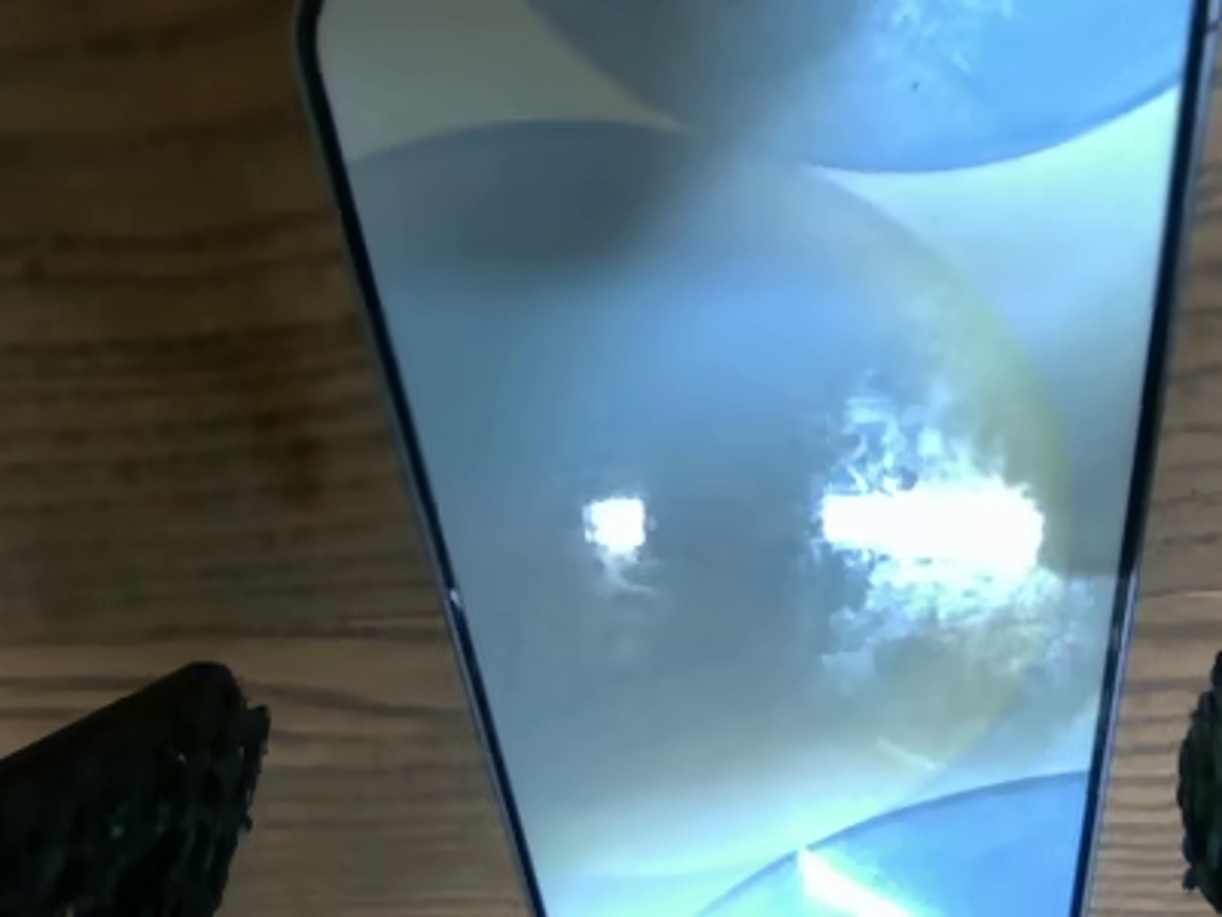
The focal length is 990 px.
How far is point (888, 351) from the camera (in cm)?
9.2
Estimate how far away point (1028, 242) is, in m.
0.09
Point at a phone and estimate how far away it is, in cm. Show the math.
Location: (763, 370)
Edge pixels: (388, 388), (1162, 388)
Apparent size = 1162 − 388 = 774 px
True size ≈ 7.4 cm
Distance = focal length × true size / apparent size = 990 × 7.4 / 774 = 9.5 cm
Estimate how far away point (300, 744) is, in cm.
12.8
